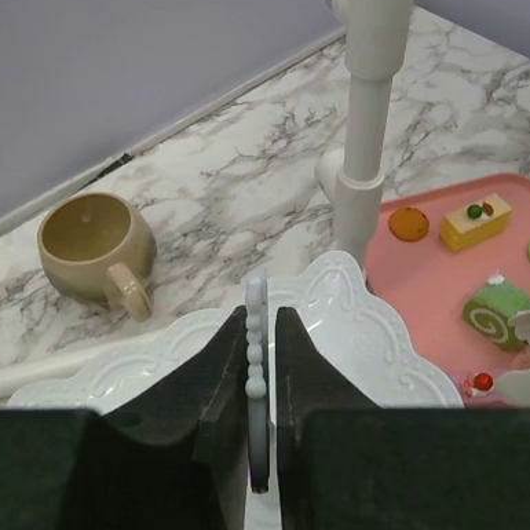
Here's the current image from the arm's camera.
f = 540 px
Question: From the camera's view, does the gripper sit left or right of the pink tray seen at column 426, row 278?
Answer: left

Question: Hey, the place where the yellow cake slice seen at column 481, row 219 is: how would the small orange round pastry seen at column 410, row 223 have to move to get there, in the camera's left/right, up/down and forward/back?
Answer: 6.1 centimetres to the right, 0.2 centimetres up and 3.8 centimetres back

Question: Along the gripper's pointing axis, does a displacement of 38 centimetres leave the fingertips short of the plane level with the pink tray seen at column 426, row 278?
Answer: no

